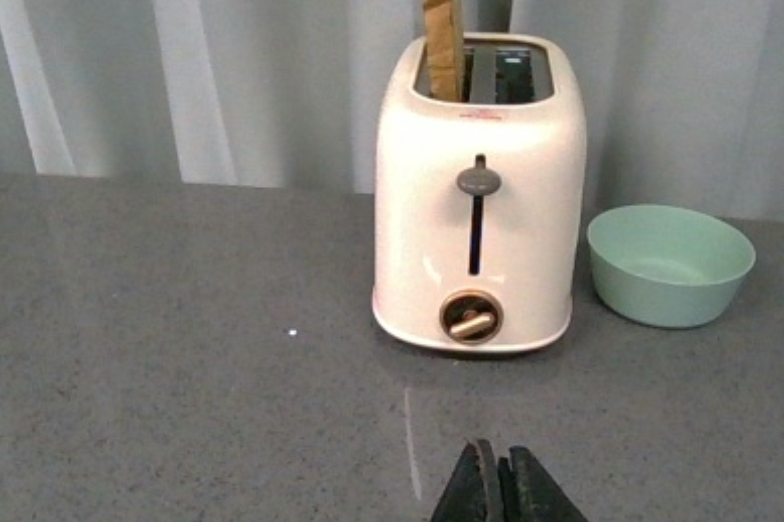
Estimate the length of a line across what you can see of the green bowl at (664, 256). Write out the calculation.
Physical size ≈ 11.2 cm
Edges: (593, 267), (752, 267)
Size in the image = 752 − 593 = 159 px
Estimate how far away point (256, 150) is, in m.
0.752
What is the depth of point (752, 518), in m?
0.418
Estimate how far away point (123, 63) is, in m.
0.736
